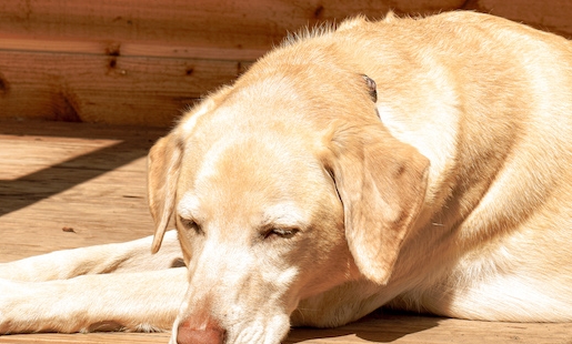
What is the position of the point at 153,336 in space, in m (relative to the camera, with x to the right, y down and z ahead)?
(-0.33, 0.42, 2.40)

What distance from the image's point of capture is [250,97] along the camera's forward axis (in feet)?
8.03

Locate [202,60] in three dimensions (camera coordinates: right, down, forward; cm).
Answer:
(-49, -66, 565)

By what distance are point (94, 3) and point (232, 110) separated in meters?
3.54

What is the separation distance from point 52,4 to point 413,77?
3662 millimetres

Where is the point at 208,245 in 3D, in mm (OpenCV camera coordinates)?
(-183, 174, 2256)

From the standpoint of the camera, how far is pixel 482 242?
275 centimetres

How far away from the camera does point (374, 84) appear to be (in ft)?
8.28

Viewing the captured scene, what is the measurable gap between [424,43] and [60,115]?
3635mm

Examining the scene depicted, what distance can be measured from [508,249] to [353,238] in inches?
27.8

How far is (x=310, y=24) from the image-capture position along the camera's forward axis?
5.58 meters

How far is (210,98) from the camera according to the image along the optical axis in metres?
2.65

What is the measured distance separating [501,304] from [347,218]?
0.73 meters

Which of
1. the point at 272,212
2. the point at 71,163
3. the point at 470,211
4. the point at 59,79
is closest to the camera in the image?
the point at 272,212

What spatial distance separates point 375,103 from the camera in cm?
250

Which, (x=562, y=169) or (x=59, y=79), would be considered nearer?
(x=562, y=169)

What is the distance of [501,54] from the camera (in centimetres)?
279

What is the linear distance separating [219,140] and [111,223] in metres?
1.39

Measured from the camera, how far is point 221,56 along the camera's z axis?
566 cm

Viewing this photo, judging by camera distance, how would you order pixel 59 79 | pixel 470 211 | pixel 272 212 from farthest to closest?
pixel 59 79
pixel 470 211
pixel 272 212

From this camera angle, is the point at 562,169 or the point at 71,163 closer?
the point at 562,169

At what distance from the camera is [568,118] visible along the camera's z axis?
108 inches

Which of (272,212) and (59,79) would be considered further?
(59,79)
